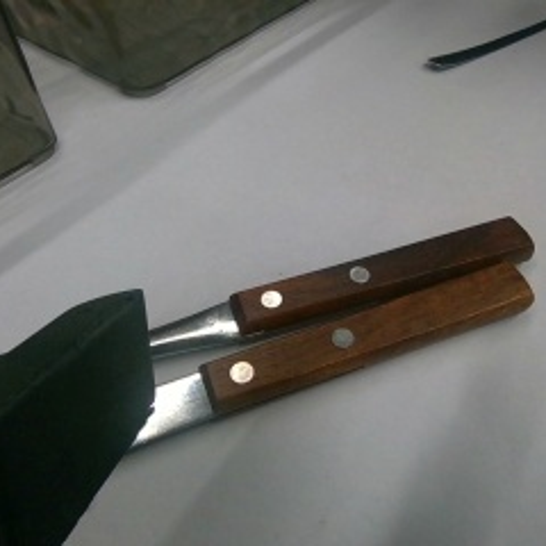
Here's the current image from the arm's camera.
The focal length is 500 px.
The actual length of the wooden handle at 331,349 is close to 0.10 metres.
